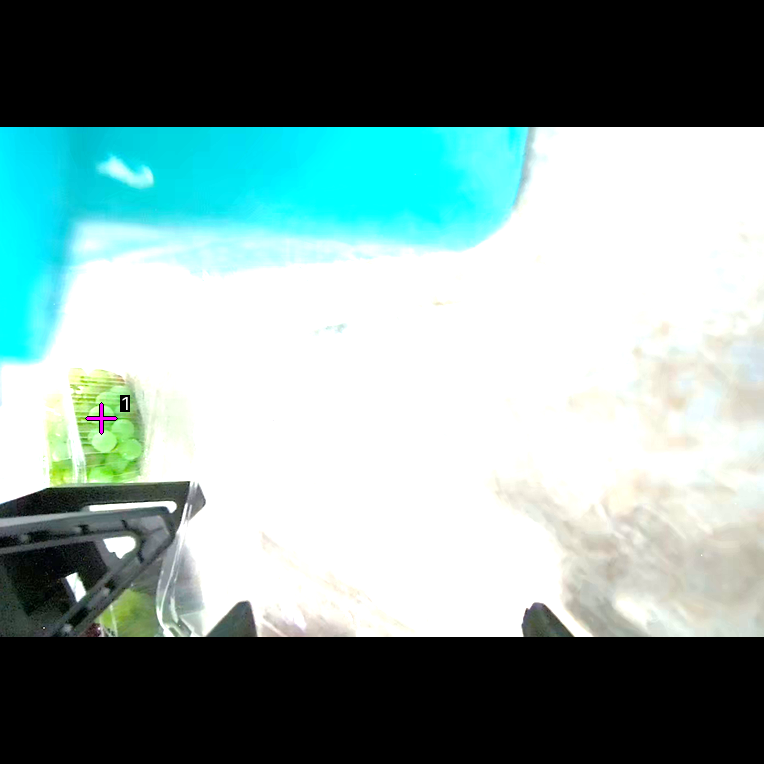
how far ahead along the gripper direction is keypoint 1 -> 25.6 centimetres along the approach axis.
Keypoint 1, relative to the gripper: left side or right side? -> The answer is left.
